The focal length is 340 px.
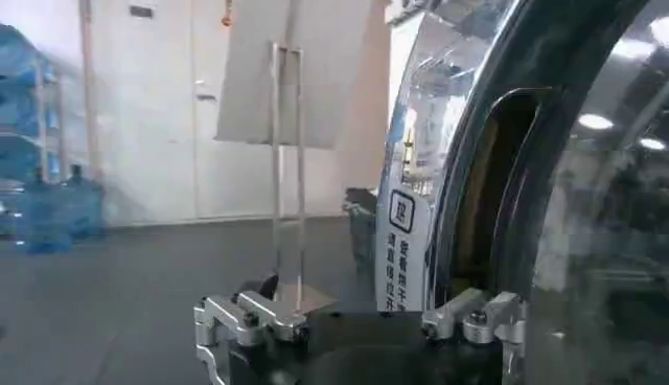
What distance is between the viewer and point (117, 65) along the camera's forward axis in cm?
256.2

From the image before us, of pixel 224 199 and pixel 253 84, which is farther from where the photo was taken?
pixel 224 199

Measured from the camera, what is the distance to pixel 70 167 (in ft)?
8.375

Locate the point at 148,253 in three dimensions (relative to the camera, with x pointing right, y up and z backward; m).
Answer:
(-1.210, -0.360, -2.180)

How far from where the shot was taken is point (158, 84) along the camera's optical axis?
269.2 cm

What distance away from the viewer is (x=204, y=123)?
287.7 cm

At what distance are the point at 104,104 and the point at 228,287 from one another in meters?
1.933

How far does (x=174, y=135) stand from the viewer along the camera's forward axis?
2.804 meters

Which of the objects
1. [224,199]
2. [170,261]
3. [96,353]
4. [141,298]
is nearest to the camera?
[96,353]

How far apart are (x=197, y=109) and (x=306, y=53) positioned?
1.800 metres

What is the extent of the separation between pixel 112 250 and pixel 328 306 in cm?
167.3

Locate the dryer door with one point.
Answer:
[418,198]

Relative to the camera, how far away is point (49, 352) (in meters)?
1.087

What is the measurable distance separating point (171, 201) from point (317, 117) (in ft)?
6.228

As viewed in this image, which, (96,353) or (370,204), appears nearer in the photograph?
(96,353)

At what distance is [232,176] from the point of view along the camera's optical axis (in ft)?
9.975

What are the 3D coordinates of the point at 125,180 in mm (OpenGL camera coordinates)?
(-1696, 137, -2717)

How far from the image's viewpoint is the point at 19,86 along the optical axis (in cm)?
216.5
